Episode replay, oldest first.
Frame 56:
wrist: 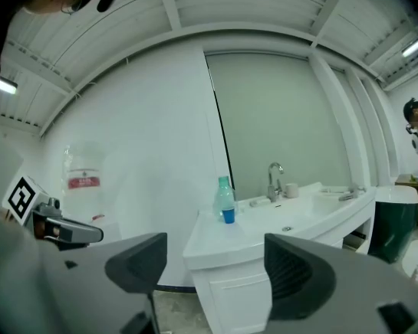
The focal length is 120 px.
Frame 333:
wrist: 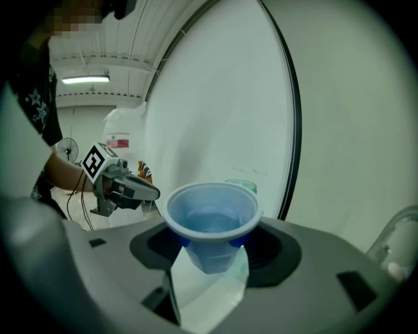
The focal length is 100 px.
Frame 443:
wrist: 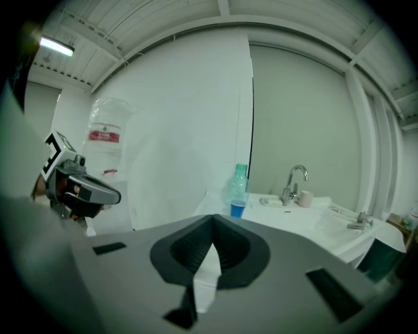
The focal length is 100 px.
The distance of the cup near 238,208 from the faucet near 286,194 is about 38 cm.
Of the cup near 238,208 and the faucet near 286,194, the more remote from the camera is the faucet.
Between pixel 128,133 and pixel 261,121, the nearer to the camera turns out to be pixel 261,121.
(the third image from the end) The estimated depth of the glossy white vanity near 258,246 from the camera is 27 cm.
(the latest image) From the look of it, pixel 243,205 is 40 cm from the camera.
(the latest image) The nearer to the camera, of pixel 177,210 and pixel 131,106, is pixel 131,106.
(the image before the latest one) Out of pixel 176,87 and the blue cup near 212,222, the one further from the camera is pixel 176,87.
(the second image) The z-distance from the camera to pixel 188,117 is 52 cm.
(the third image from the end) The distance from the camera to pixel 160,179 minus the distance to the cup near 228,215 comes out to 31 cm.
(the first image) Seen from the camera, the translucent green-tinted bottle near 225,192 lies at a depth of 67 cm.
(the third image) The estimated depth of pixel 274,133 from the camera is 71 cm.
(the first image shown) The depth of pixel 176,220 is 80 cm.
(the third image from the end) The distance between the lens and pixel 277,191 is 72 cm.
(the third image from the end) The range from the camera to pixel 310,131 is 100 cm.
